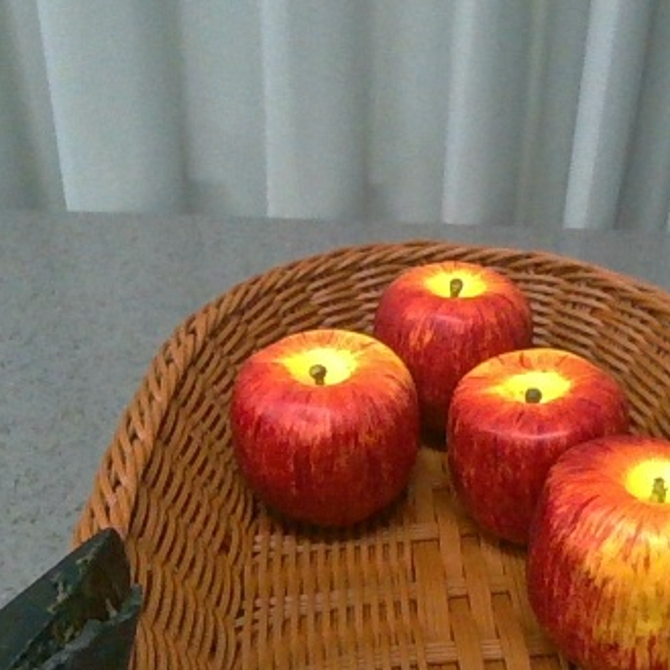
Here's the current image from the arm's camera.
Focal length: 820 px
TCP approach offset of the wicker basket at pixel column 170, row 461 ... 14.5 cm
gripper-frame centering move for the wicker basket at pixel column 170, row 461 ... left 8.0 cm and down 9.4 cm
